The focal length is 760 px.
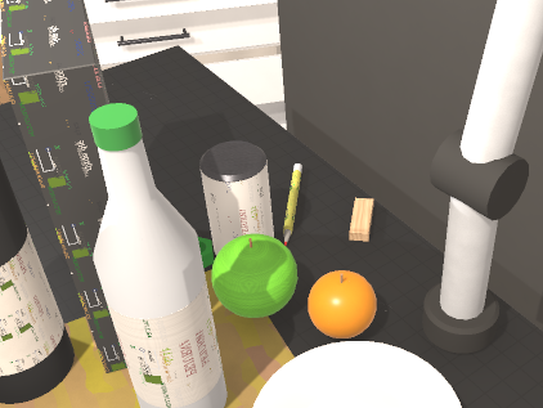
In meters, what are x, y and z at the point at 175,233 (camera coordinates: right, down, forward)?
(-0.067, 0.021, 0.552)

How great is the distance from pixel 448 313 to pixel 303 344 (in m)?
0.143

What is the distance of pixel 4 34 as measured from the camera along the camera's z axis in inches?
22.72

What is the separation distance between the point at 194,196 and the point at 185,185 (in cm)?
2.4

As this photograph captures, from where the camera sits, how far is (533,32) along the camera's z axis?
528 millimetres

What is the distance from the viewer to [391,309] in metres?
0.759

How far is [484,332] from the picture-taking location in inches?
27.14

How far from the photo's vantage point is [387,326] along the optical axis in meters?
0.742

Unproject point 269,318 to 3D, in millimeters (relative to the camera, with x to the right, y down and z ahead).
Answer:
(-1, 115, 763)

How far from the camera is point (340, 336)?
2.336 feet

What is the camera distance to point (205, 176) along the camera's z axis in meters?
0.757

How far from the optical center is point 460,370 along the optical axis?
693mm

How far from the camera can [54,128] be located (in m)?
0.558

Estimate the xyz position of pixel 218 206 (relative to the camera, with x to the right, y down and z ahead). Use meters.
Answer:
(-0.052, 0.003, 0.769)
